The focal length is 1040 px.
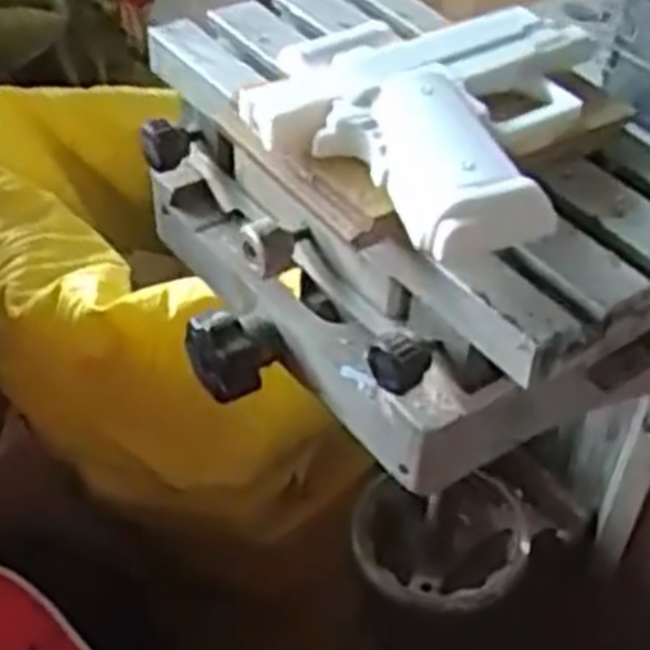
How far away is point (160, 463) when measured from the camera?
72.8cm

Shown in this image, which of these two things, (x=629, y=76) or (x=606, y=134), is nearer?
(x=606, y=134)

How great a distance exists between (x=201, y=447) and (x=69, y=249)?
161mm

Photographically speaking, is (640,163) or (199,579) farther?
(199,579)

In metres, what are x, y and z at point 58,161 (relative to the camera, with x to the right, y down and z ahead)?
(-0.207, -0.127, 0.833)

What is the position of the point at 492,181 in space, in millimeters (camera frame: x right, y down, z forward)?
(52, -45, 326)

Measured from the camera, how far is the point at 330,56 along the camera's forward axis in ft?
1.281

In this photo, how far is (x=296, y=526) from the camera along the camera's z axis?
0.841 m

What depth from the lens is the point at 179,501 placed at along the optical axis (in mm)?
762

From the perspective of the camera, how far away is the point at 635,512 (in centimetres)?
62.2

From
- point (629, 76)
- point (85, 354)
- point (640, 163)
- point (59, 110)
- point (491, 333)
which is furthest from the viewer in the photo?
point (59, 110)

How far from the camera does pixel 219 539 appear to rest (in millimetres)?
818

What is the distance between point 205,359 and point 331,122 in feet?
0.363

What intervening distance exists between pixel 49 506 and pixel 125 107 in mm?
309

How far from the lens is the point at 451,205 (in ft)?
1.056

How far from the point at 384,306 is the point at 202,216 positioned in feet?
0.374

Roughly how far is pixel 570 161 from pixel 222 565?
1.840 ft

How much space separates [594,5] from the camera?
0.644 meters

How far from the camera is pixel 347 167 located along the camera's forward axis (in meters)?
0.358

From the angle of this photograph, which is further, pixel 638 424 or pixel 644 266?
pixel 638 424

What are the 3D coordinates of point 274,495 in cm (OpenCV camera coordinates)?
(-3.8, 12.8, 77.4)

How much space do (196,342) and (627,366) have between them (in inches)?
6.64

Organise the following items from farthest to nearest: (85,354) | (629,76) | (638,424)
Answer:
(85,354)
(638,424)
(629,76)
